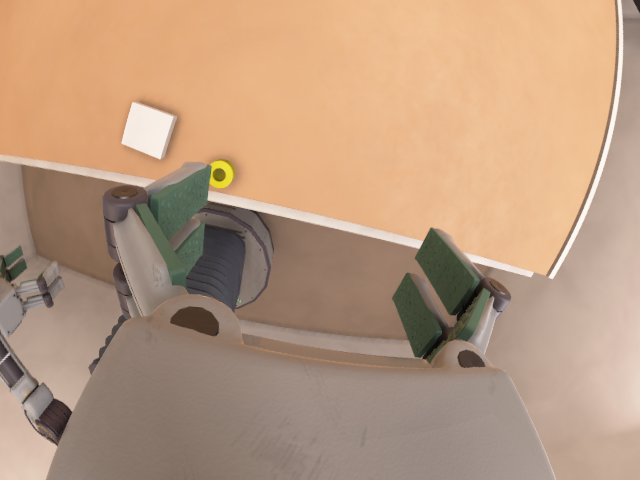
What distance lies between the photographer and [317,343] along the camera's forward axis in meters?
1.71

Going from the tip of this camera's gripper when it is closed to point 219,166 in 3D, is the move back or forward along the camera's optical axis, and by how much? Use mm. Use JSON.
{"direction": "forward", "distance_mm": 263}

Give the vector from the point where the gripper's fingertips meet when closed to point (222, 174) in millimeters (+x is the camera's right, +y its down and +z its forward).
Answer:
(-165, -113, 284)

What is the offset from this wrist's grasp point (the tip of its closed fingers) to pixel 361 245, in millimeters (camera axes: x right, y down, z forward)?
(247, 32, 1368)

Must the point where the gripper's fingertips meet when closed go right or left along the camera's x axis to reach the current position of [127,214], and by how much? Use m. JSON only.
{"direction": "left", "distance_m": 0.053}

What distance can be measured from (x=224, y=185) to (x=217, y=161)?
0.142ft

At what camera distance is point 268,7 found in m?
0.29

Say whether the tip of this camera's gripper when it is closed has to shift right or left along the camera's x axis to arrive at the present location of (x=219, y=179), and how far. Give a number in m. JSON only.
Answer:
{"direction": "left", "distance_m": 0.171}

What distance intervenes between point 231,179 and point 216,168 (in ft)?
0.10

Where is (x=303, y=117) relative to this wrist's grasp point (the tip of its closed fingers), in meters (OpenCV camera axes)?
(-0.024, -0.200, 0.257)

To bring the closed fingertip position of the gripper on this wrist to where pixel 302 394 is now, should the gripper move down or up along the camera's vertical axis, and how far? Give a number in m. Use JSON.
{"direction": "down", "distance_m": 0.021}

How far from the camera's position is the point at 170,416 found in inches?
0.84

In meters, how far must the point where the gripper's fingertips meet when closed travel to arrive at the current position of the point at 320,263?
1.41

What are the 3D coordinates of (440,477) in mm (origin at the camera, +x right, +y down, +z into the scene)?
(16, 32, 21)

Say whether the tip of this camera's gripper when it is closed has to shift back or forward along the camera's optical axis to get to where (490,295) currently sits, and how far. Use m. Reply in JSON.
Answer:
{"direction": "back", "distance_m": 0.048}

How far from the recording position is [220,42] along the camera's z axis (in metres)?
0.31

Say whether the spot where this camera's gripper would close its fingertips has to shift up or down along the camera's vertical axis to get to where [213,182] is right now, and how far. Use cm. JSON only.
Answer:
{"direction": "up", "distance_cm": 9.8}

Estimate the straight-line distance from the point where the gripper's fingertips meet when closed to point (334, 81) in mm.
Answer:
347

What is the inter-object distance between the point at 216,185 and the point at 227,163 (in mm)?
43

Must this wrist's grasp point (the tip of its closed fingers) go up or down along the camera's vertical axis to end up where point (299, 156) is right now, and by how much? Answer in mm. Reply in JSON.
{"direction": "up", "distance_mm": 141}
